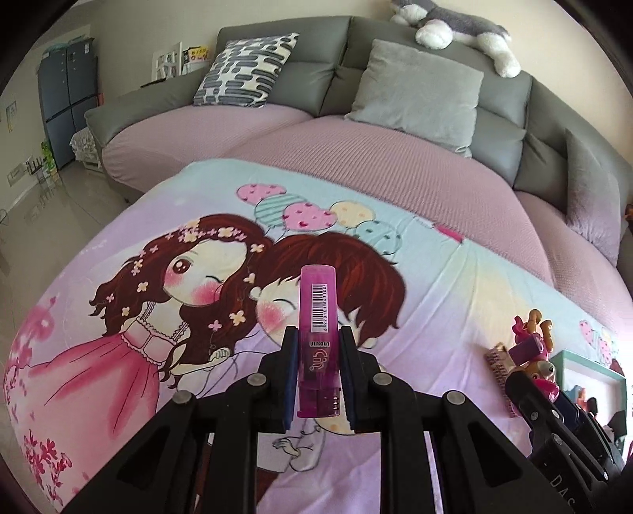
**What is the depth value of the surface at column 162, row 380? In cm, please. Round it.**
15 cm.

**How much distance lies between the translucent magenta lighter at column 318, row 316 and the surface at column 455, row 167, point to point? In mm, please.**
578 mm.

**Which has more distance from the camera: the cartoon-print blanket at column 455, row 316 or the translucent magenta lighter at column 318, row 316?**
The cartoon-print blanket.

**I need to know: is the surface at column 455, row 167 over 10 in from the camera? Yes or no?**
Yes.

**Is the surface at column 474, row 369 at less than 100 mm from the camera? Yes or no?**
No.

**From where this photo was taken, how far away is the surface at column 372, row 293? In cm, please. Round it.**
22 cm.

